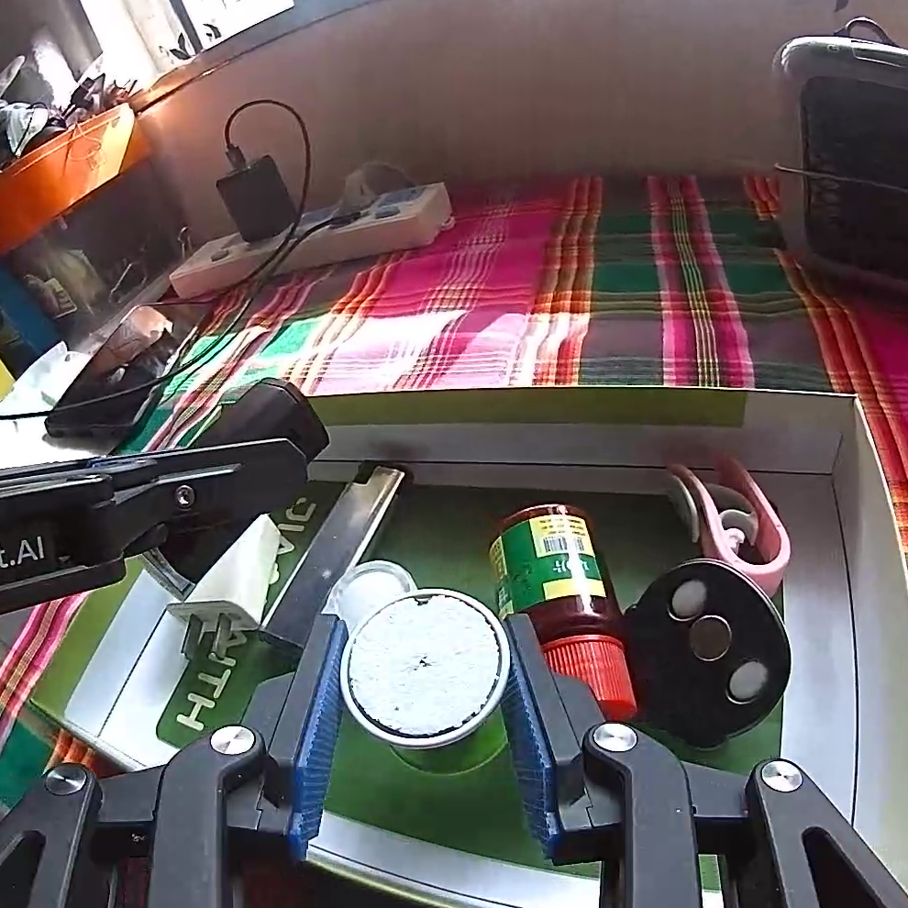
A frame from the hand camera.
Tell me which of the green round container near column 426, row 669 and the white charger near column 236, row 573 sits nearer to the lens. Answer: Out of the green round container near column 426, row 669 and the white charger near column 236, row 573, closest to the camera is the green round container.
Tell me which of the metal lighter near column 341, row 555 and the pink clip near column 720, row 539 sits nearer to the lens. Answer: Out of the metal lighter near column 341, row 555 and the pink clip near column 720, row 539, closest to the camera is the pink clip.
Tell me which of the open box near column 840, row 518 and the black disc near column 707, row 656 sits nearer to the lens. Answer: Out of the open box near column 840, row 518 and the black disc near column 707, row 656, closest to the camera is the black disc.
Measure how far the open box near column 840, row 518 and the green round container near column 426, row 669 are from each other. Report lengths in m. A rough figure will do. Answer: The real-world distance between the open box near column 840, row 518 and the green round container near column 426, row 669 is approximately 0.14 m.
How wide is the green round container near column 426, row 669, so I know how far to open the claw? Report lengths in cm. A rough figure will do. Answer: Edge to edge, the green round container near column 426, row 669 spans 3 cm.
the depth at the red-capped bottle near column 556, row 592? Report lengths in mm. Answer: From the viewpoint of this photo, the red-capped bottle near column 556, row 592 is 129 mm away.
